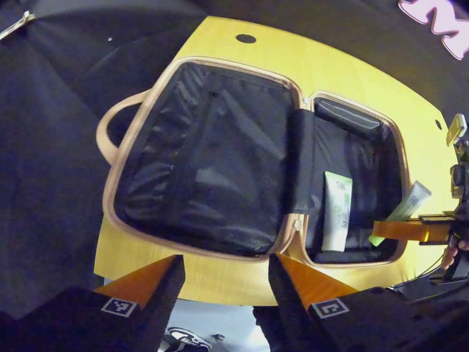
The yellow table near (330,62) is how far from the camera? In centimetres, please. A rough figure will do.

46

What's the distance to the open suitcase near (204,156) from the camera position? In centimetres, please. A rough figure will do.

26

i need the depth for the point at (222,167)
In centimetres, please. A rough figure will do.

26

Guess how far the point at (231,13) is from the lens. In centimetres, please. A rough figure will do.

41

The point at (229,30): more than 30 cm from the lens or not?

yes

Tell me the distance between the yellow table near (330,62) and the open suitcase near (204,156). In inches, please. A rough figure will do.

20

